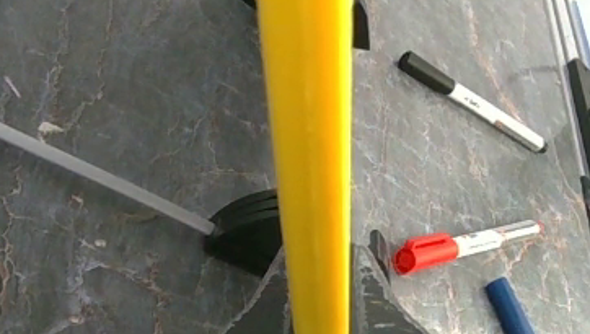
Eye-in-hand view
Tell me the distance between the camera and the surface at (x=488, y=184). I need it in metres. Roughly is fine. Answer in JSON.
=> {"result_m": 0.41}
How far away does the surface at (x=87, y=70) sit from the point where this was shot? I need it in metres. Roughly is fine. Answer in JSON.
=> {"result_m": 0.25}
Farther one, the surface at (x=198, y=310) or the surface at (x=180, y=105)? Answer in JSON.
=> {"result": "surface at (x=180, y=105)"}
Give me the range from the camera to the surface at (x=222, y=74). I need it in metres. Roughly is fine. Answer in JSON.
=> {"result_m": 0.30}
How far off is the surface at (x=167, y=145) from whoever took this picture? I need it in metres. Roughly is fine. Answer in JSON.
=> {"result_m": 0.26}
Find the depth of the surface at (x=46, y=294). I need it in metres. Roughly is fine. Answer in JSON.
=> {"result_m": 0.20}
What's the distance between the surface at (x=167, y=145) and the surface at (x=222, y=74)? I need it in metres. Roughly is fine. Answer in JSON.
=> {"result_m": 0.06}
